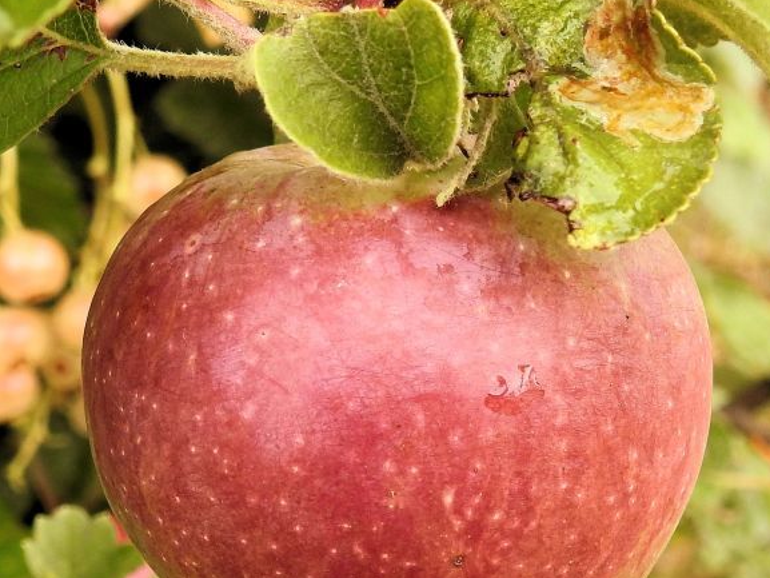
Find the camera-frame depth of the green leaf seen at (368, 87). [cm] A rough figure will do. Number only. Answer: 21
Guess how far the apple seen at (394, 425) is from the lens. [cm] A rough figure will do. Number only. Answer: 21
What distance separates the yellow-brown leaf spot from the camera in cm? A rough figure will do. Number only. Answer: 21
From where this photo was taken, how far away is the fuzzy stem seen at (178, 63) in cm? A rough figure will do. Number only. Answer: 22
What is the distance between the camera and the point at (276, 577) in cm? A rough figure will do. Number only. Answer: 22
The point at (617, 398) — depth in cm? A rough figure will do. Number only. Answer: 22
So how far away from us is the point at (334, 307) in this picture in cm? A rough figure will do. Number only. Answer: 21
